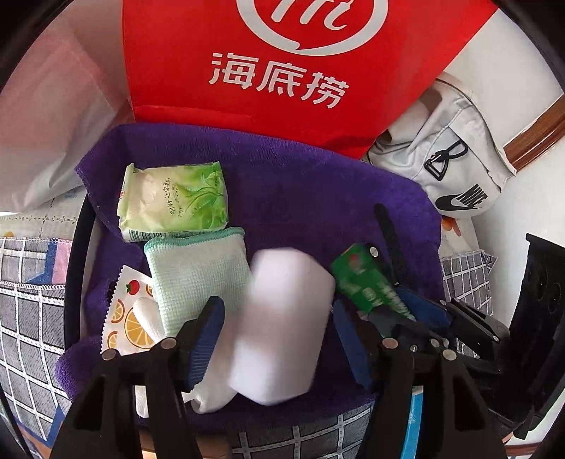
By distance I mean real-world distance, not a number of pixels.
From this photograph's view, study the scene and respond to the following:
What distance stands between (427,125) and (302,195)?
163 mm

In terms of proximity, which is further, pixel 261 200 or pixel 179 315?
pixel 261 200

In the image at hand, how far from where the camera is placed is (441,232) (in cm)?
28.0

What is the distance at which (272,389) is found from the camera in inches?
3.87

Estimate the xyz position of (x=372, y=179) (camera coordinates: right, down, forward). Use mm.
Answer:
(97, -69, 204)

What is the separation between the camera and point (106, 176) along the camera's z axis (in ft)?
0.370

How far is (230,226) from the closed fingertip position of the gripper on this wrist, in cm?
6.8

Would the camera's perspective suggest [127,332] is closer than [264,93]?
Yes

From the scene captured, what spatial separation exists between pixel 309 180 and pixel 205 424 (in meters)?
0.205

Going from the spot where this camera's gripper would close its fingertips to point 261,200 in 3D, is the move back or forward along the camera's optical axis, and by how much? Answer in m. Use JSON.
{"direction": "forward", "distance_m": 0.045}

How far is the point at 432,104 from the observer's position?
146 mm

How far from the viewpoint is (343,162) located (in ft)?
0.611

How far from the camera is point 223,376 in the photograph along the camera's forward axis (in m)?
0.103

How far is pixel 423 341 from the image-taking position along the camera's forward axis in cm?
9.9

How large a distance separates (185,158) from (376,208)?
199 mm

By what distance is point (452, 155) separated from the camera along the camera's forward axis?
0.178 metres

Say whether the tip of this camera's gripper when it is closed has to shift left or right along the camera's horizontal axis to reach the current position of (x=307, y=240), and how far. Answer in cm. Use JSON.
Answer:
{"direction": "right", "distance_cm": 2.4}

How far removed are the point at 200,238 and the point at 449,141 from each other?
0.893 feet

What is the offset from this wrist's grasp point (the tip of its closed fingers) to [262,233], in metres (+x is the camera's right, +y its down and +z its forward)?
(-0.012, -0.044, 0.038)

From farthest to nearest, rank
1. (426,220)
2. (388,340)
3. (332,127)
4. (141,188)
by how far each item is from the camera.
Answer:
1. (426,220)
2. (332,127)
3. (141,188)
4. (388,340)

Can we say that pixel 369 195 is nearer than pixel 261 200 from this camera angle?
No

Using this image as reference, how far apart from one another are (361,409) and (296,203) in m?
0.203

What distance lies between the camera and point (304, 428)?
13.0cm

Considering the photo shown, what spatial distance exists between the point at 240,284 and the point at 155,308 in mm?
54

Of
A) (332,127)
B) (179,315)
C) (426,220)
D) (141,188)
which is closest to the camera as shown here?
(179,315)

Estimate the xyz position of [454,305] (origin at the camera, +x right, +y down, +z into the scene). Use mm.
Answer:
(150, 51, 135)

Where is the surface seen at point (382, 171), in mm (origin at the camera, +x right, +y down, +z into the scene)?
(109, -78, 201)
